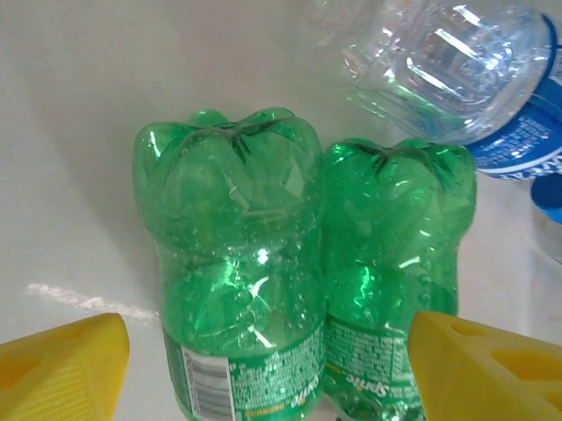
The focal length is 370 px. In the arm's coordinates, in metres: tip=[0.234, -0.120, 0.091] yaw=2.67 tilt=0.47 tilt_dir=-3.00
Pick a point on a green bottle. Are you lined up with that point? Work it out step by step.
Green bottle: at (230, 195)
Going straight down, the gripper lands at: (243, 301)
Offset right in the picture ≈ -0.003 m
Offset up in the picture ≈ 0.032 m
Picture right, in the arm's axes = (cos(yaw), sin(yaw)) = (cos(2.67), sin(2.67)) = (-0.891, 0.454)
Picture up, in the arm's axes = (-sin(yaw), cos(yaw)) = (-0.454, -0.891)
Move = offset right × picture right + offset up × picture up = -0.003 × (-0.891, 0.454) + 0.032 × (-0.454, -0.891) = (-0.012, -0.030) m
New position = tip + move = (0.234, -0.120) + (-0.012, -0.030) = (0.222, -0.150) m
Length of the move = √((-0.012)² + (-0.030)²) = 0.032 m
Lined up (within 0.02 m)? 0.032 ≥ 0.02, so no
